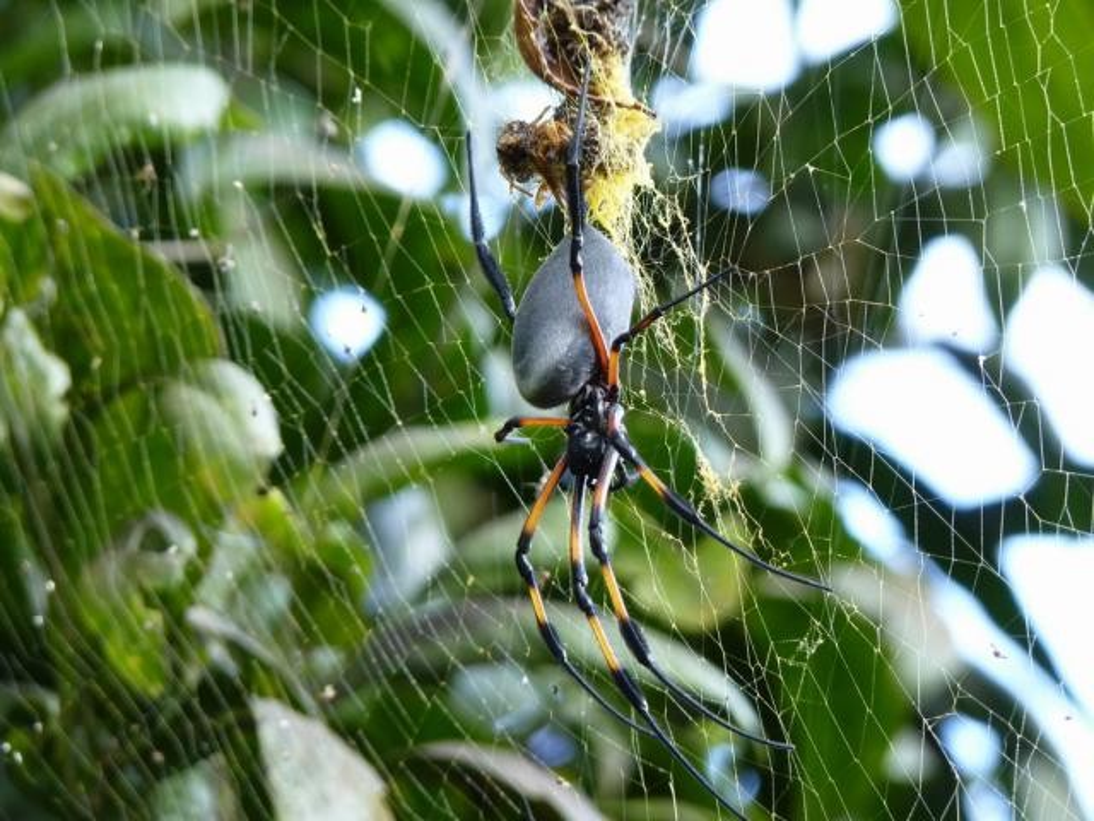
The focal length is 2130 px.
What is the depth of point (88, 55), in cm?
45.0
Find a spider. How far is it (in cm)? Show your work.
Location: (595, 435)
Endpoints: (585, 70), (734, 815)
Size in the image = √((734 - 585)² + (815 - 70)²) = 760 px
Real size ≈ 10.5 cm
Depth = focal length × real size / size in the image = 2130 × 10.5 / 760 = 29.4 cm
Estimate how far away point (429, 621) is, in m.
0.375
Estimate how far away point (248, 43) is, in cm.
44.1
